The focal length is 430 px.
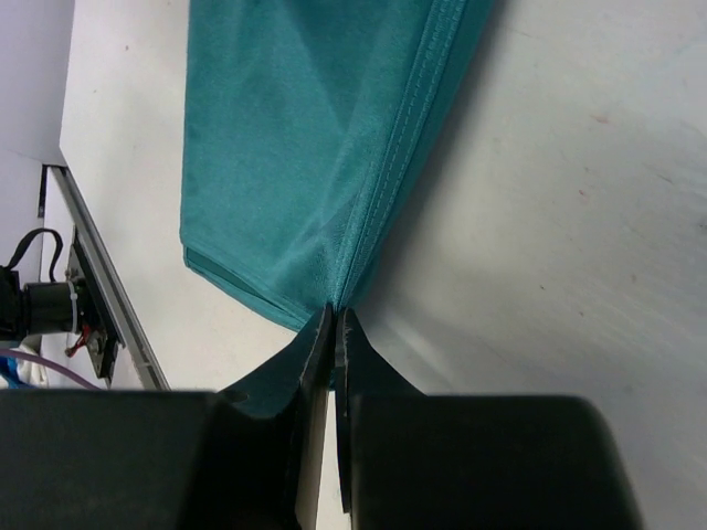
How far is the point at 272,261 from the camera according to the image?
0.243 m

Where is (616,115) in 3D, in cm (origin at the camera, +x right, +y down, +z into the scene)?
(7.5, -4.5, 12.2)

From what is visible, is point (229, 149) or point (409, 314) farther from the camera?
point (229, 149)

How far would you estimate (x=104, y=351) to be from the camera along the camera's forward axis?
0.481 m

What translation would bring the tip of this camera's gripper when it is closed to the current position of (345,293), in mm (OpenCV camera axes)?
(3, -8, 23)

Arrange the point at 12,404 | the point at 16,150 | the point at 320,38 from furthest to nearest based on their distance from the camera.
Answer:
the point at 16,150
the point at 320,38
the point at 12,404

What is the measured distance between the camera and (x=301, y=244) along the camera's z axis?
0.728 feet

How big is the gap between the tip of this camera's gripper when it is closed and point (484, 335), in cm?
5.3

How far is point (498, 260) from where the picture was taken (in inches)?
5.86

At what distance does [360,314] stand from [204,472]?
0.165m

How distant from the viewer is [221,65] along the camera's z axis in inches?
10.92

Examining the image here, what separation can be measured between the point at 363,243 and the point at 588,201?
8.0 cm

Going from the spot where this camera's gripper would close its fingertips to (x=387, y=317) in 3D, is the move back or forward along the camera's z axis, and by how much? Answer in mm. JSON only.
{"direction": "forward", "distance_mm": 36}

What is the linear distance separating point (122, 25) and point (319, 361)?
1.634ft

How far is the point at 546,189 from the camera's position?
137mm

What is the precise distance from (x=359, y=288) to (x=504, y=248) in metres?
0.059

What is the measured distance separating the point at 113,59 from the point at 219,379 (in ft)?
1.275

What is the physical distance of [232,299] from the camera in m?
0.281

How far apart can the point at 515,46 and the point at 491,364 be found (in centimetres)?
10.8

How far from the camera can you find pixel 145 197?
395mm

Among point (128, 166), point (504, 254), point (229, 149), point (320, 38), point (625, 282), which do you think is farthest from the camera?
point (128, 166)

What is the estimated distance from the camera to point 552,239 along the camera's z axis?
13.6cm

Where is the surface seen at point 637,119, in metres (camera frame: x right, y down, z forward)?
(0.079, -0.042, 0.119)

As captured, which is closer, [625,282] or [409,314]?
[625,282]

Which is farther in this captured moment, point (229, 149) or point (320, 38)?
point (229, 149)

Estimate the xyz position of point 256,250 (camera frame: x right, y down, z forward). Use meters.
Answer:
(-0.057, -0.013, 0.254)

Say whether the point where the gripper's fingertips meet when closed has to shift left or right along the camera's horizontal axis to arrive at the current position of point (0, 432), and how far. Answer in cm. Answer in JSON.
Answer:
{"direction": "left", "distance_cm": 2.0}
